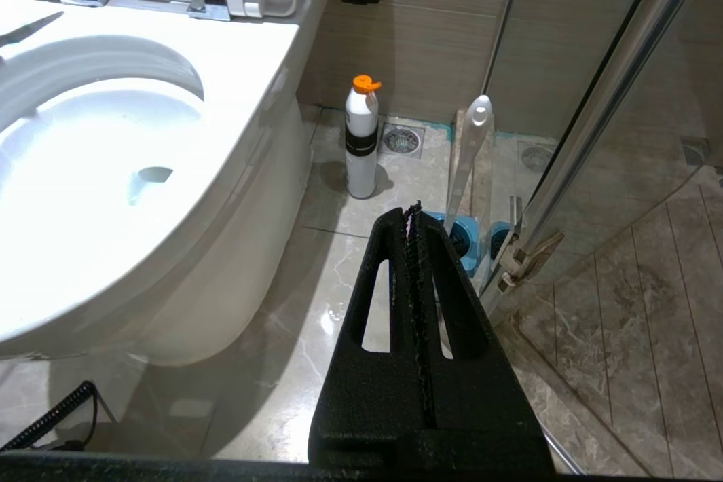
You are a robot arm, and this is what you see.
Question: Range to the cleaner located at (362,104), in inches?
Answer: 29.1 inches.

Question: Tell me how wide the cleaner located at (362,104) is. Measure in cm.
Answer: 6.1 centimetres.

